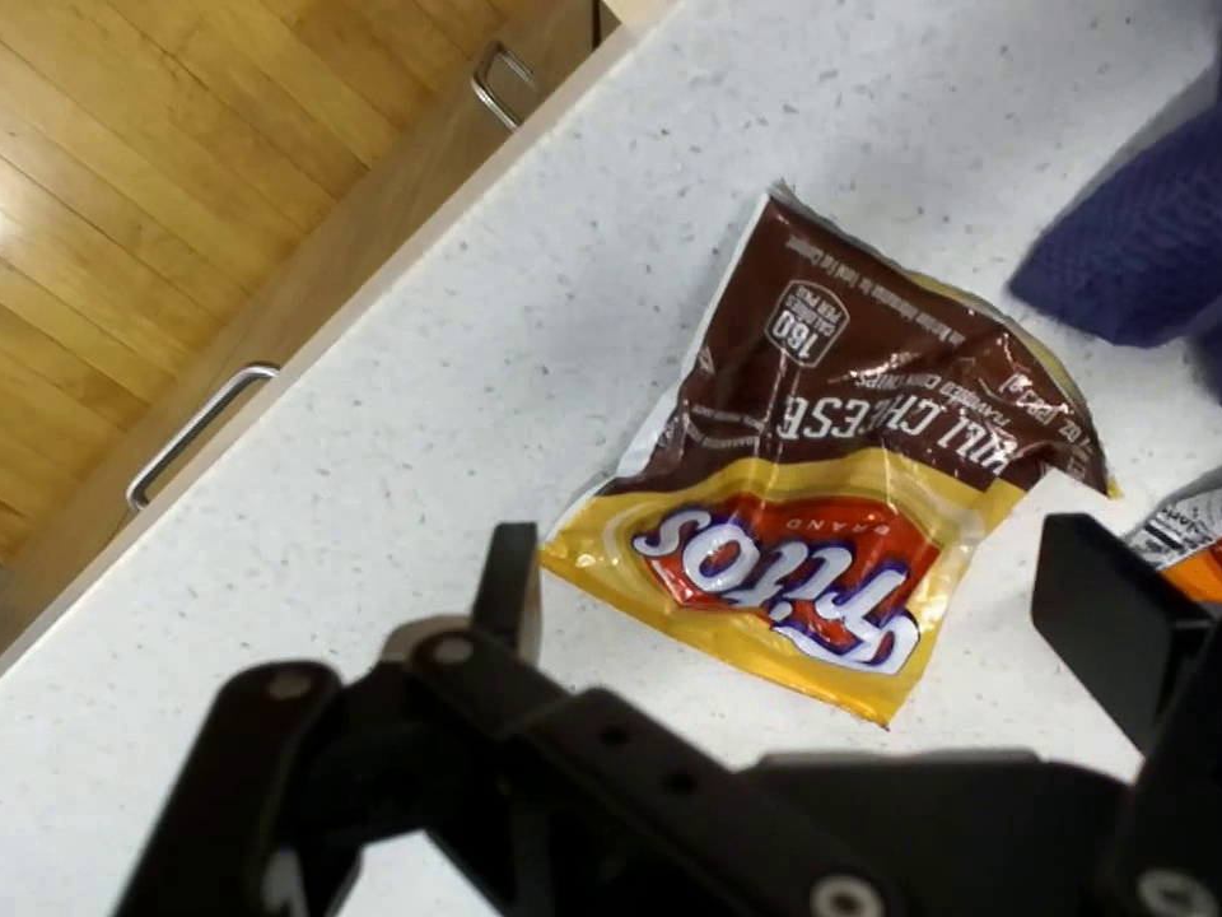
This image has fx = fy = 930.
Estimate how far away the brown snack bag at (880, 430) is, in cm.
26.2
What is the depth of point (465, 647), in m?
0.116
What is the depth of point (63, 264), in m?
1.129
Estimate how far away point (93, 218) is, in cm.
109.6
